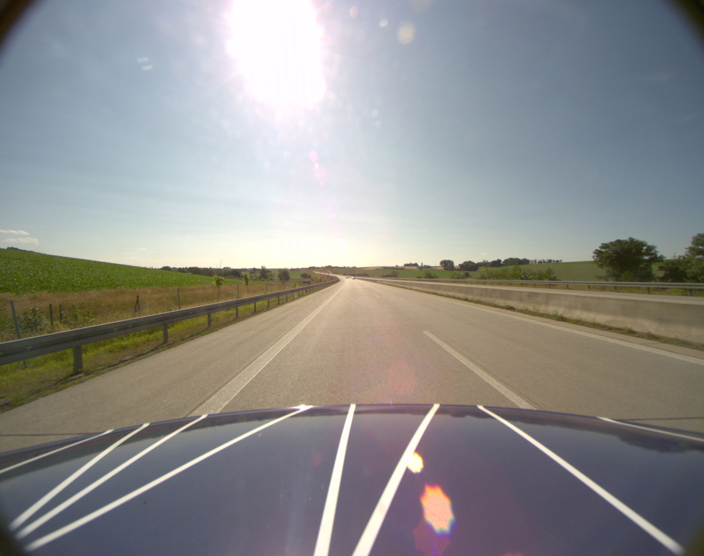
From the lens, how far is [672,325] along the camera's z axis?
5.18 m

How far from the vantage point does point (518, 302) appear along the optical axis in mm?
10040

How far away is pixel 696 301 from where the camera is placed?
1243 cm

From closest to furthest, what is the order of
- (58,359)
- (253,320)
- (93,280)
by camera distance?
1. (58,359)
2. (253,320)
3. (93,280)

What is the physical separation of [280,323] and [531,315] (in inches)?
360

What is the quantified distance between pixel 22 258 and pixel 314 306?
257 ft

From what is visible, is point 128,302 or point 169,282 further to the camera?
point 169,282

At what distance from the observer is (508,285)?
30646 mm

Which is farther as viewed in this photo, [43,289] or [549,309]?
[43,289]

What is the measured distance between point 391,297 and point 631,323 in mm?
13238

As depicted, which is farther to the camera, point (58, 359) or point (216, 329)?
point (216, 329)

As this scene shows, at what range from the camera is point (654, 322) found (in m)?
5.48

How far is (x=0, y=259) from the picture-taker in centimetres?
4529

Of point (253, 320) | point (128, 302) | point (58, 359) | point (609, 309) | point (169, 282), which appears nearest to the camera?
point (58, 359)

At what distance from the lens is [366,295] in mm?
20743

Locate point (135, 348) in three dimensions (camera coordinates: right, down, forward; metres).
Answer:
(-5.73, 1.78, 6.52)

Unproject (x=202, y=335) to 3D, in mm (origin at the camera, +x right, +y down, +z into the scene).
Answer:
(-4713, 1714, 7711)

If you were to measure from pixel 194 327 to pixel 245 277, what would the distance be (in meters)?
19.2

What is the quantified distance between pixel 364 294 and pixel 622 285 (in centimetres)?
1902

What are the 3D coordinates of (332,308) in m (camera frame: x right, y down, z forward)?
(-1.11, 1.50, 13.34)

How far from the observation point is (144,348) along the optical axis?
22.0 feet

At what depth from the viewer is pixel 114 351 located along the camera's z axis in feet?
20.5

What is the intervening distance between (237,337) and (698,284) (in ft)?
77.4
